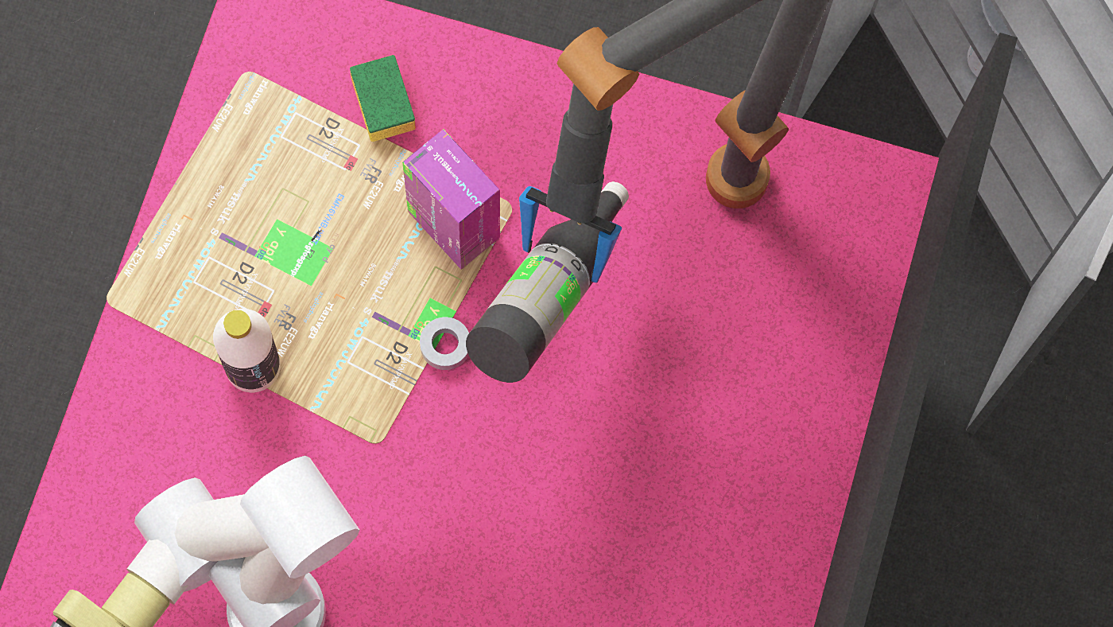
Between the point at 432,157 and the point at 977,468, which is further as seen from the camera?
the point at 977,468

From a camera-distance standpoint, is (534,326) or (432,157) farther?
(432,157)

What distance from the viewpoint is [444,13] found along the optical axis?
384.9 centimetres

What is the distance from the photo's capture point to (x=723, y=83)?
12.552 feet

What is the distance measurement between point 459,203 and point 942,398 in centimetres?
120.1

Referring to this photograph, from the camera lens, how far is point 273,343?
2.78m

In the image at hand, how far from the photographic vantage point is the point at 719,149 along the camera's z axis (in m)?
2.92

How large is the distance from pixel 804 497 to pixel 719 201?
37.5cm

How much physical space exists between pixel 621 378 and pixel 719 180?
0.27 metres

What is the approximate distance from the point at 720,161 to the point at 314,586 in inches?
27.67

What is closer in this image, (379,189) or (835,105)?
(379,189)

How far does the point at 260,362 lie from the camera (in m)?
2.75

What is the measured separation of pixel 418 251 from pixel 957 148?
2.145 ft

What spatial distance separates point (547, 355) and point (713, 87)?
1.06 meters

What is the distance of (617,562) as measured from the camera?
9.211ft

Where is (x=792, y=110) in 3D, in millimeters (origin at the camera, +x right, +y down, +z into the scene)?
(360, -310, 3691)

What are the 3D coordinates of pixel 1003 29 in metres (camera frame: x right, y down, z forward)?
(0.648, -0.412, 3.501)

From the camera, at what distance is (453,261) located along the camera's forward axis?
2904mm

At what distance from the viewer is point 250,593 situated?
257.1 centimetres

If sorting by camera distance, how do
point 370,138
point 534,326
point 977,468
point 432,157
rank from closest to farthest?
point 534,326
point 432,157
point 370,138
point 977,468

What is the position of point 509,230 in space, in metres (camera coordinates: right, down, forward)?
(-0.057, -0.100, 2.921)

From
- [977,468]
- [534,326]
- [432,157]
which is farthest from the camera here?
[977,468]

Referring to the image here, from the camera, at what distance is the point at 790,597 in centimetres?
280.1
